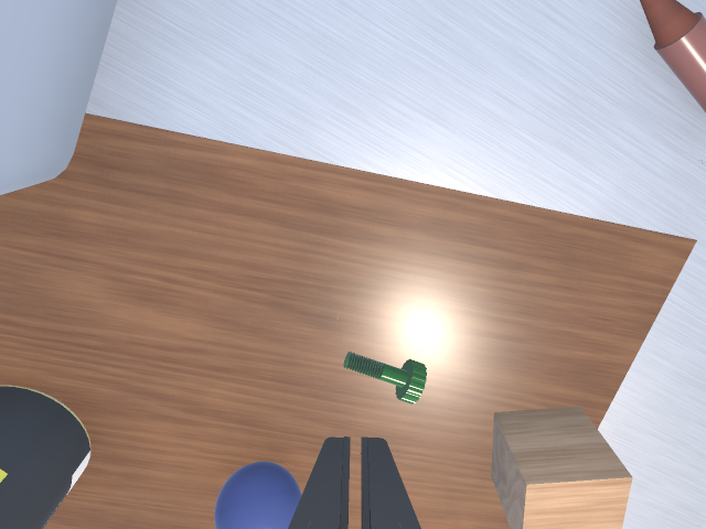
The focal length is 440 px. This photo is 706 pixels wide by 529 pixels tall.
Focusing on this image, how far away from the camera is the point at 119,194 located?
0.178 m

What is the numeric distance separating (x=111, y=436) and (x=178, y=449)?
0.111ft

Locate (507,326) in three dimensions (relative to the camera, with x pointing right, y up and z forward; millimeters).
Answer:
(72, -29, 203)

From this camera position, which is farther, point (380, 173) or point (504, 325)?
point (504, 325)

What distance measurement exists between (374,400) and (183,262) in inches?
4.44

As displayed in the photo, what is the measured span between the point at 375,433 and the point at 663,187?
0.173 metres

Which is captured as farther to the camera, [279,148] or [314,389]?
[314,389]

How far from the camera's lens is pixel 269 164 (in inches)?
6.86

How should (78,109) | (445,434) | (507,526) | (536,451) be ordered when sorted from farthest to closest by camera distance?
(507,526) → (445,434) → (536,451) → (78,109)

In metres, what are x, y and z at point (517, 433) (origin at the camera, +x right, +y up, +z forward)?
(0.079, -0.081, 0.207)

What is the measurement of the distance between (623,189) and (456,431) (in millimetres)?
140

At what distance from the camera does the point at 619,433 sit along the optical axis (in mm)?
229

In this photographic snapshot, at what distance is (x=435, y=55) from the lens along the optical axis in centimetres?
16.1

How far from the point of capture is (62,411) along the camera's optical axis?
21.0cm

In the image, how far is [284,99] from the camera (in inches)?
6.53

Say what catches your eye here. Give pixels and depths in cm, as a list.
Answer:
- cube [557,471]: 18.6 cm
- bolt [403,378]: 19.8 cm
- ball [257,498]: 20.0 cm

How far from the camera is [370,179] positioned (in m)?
0.177

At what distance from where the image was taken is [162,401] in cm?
21.7
